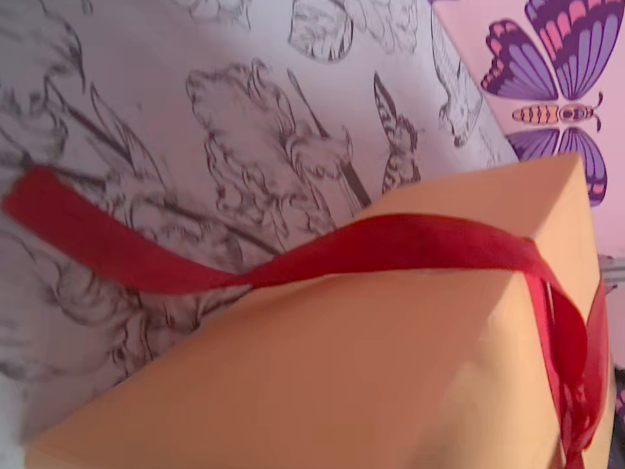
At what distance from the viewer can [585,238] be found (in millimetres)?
199

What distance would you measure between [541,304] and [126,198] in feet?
0.53

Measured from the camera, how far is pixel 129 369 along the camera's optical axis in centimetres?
18.6

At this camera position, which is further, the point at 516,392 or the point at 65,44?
the point at 65,44

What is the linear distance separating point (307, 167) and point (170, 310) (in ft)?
0.35

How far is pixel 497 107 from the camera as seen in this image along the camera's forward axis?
51.2cm

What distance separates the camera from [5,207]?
0.17 metres

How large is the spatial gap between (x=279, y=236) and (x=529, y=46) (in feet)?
1.19

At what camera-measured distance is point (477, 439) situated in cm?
10.5

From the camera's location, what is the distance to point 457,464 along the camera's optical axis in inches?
3.86

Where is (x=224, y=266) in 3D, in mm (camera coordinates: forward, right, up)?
(219, -38, -14)

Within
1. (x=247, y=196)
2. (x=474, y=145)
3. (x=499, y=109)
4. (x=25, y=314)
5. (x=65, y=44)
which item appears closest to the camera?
(x=25, y=314)

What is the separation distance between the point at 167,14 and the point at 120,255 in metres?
0.10

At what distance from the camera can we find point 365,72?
313 mm

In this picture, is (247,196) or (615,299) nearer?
(247,196)

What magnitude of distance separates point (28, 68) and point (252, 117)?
0.09 m

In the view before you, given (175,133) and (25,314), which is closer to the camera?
(25,314)

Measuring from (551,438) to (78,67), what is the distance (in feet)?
0.70

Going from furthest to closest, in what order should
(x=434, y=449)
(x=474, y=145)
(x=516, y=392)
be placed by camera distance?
(x=474, y=145) → (x=516, y=392) → (x=434, y=449)

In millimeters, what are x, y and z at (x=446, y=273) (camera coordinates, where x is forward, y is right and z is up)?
(149, 47, -13)

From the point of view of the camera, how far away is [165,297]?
0.20m

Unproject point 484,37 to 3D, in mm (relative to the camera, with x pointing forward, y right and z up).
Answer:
(441, 179, 192)

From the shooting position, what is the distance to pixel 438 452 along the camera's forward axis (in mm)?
93
